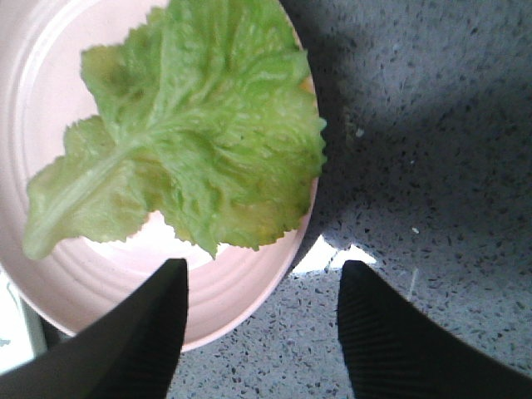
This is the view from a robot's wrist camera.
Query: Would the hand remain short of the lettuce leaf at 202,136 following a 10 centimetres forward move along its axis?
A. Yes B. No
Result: B
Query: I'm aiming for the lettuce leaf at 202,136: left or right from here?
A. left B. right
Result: A
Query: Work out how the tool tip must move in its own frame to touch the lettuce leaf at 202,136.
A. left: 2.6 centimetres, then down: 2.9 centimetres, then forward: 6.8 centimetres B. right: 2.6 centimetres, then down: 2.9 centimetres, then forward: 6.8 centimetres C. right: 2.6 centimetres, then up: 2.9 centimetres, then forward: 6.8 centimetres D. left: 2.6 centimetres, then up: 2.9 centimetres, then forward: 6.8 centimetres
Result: D
